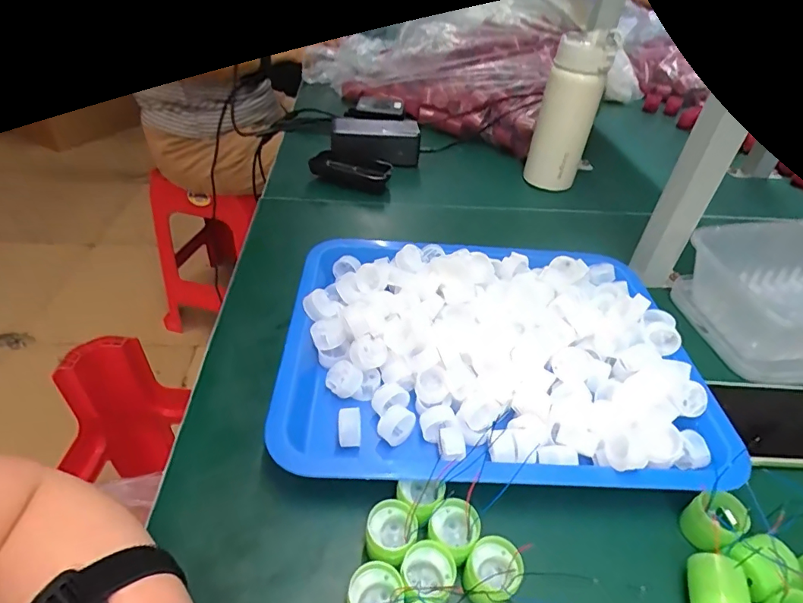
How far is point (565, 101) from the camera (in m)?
0.595
